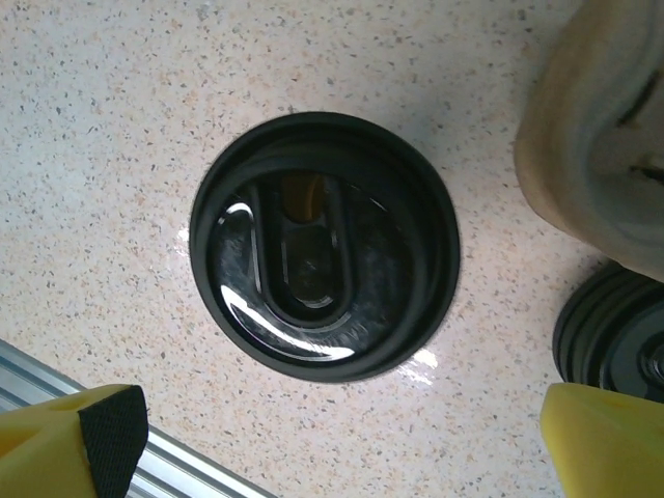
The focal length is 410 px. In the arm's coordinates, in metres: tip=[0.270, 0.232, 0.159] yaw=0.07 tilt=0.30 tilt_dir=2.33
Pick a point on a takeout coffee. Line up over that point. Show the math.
Takeout coffee: at (324, 244)
Spot straight below the gripper: (357, 349)
Offset right in the picture ≈ -0.010 m
Offset up in the picture ≈ 0.032 m
Picture right, in the arm's axes = (cos(yaw), sin(yaw)) = (cos(0.07), sin(0.07)) = (0.998, 0.070)
Picture up, in the arm's axes = (-sin(yaw), cos(yaw)) = (-0.070, 0.998)
Move = offset right · picture right + offset up · picture up = -0.010 · (0.998, 0.070) + 0.032 · (-0.070, 0.998) = (-0.012, 0.031) m
Goal = tip + move = (0.270, 0.232) + (-0.012, 0.031) = (0.258, 0.263) m
Length of the move = √((-0.012)² + 0.031²) = 0.033 m
Lined up before the move (within 0.02 m)? 0.033 ≥ 0.02, so no
